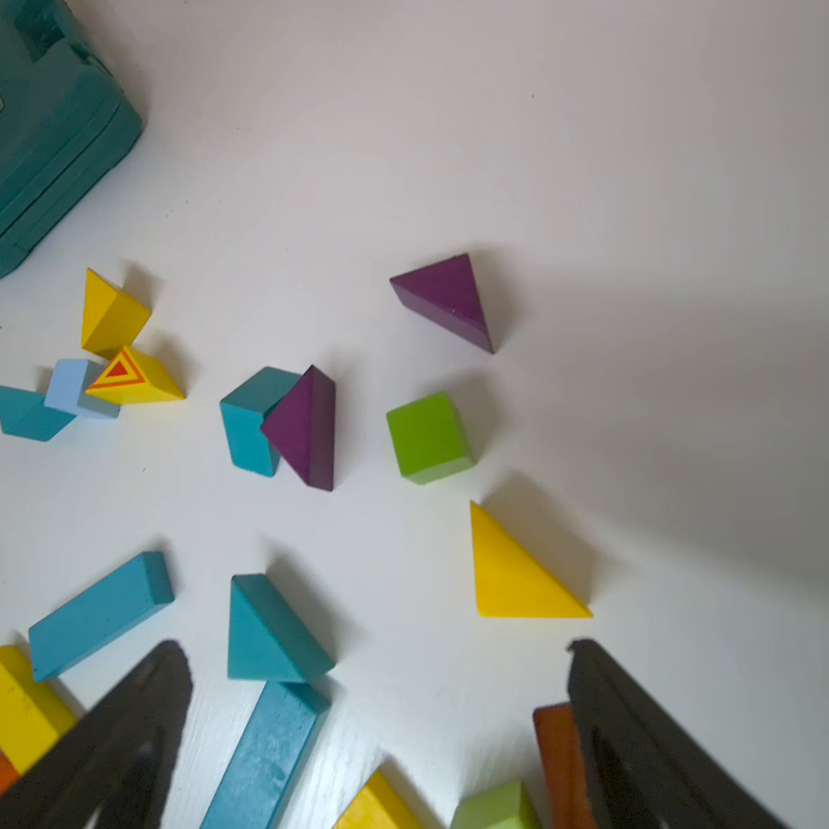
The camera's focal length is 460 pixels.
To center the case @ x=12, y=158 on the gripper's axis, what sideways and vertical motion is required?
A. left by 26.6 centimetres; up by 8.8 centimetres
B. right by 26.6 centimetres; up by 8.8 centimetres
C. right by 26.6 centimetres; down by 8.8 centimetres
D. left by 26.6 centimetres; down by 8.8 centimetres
A
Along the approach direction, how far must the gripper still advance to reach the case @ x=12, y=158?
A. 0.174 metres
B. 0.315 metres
B
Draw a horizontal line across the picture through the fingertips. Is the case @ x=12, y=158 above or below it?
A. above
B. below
A
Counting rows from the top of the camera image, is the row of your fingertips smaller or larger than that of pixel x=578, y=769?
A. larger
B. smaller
B
